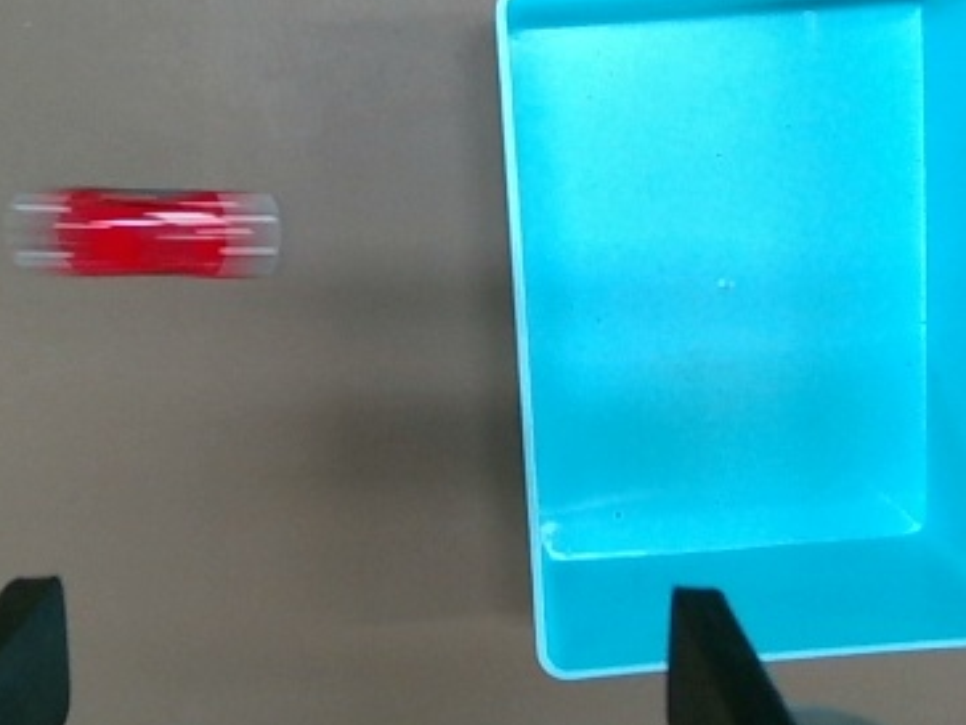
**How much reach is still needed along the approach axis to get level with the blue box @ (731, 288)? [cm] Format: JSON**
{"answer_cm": 38.6}

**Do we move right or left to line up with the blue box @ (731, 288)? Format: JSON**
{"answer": "right"}

